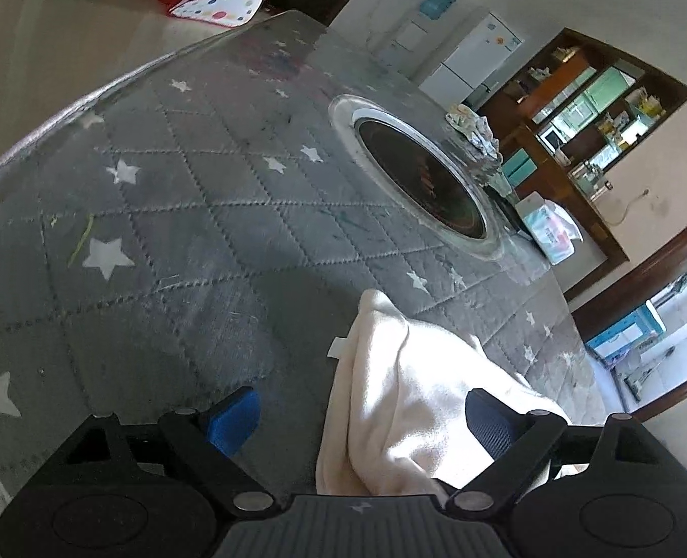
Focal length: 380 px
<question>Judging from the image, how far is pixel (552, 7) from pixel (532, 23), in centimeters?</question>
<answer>34.8 cm</answer>
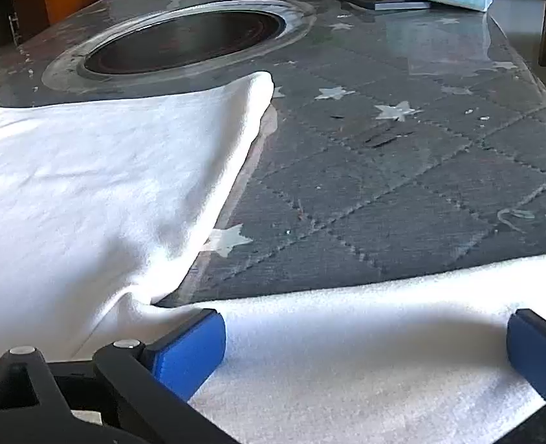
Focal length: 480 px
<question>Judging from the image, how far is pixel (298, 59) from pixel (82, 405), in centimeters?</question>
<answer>35.8 cm</answer>
